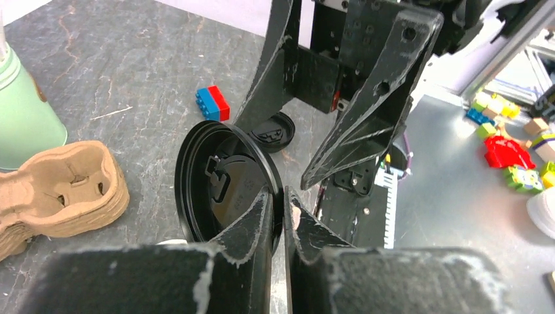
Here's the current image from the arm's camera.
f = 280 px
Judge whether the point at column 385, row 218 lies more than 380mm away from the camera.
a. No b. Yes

b

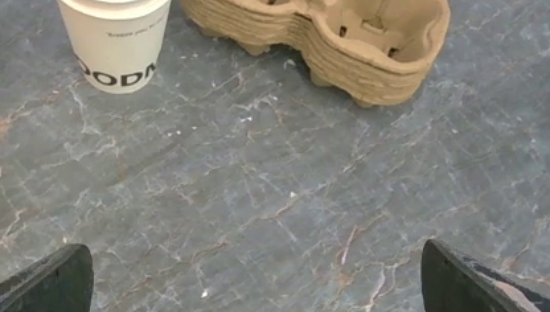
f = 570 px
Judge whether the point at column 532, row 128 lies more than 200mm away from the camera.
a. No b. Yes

b

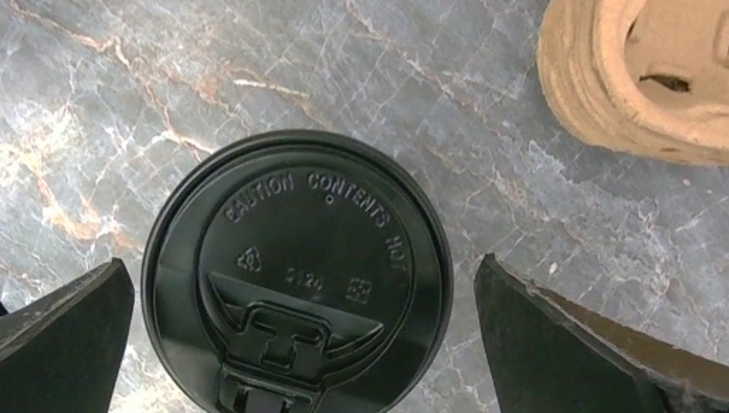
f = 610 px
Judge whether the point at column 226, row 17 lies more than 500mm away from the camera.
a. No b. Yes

a

